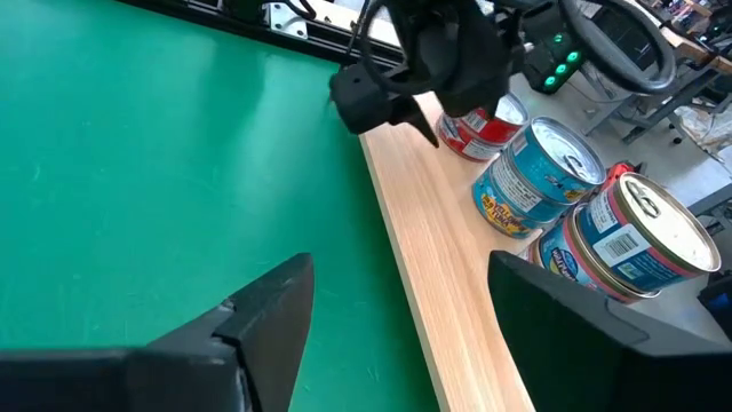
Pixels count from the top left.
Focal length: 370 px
Operator: Facing the same way as the lens, would the silver lid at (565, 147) be off to your right or left?
Robot: Right.
Operator: If the silver lid were reflected across the gripper in the camera view, which side of the gripper would it end up on, right or left?
Robot: Left.
